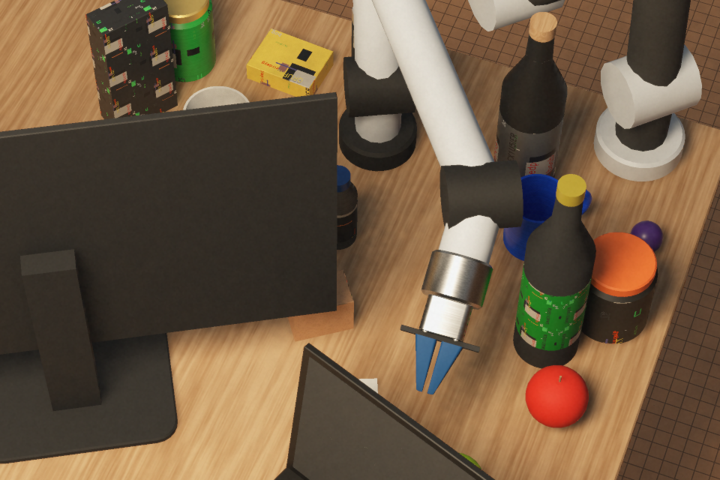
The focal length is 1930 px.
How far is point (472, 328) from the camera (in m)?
2.258
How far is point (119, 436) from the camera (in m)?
2.157
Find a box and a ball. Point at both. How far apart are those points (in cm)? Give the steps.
Box: at (289, 64), depth ≈ 245.4 cm
Ball: at (649, 233), depth ≈ 229.4 cm
Gap across the image ≈ 48.4 cm
Depth gap = 245.4 - 229.4 = 16.0 cm
Total distance = √(gap across the image² + depth gap²) = √(48.4² + 16.0²) = 51.0 cm
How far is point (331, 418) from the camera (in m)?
2.019
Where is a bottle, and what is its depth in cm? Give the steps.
Location: (532, 104)
Opposite edges: (501, 91), (566, 98)
Size in the image = √((566 - 501)² + (98 - 91)²) = 65 px
Physical size ≈ 7.6 cm
Distance = focal length × physical size / size in the image = 1930 × 7.6 / 65 = 225.7 cm
